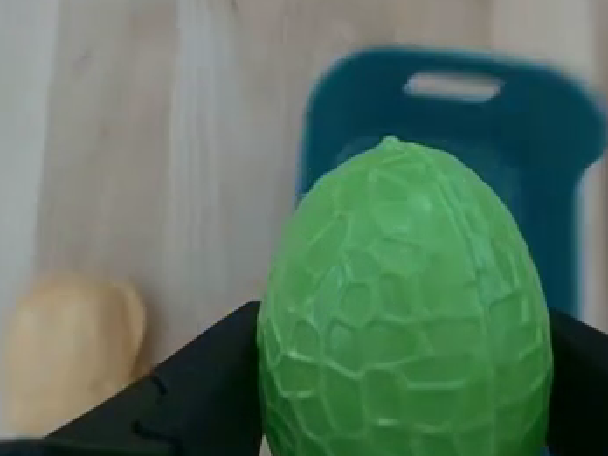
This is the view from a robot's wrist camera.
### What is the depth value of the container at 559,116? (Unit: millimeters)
Roughly 197 mm.

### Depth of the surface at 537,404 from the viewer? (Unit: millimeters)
Roughly 78 mm.

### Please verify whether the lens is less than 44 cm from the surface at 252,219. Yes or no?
Yes.

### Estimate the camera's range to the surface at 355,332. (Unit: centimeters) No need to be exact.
Roughly 7 cm.

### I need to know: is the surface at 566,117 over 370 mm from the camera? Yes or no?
No.

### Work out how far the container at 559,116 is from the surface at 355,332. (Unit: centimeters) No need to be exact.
Roughly 16 cm.

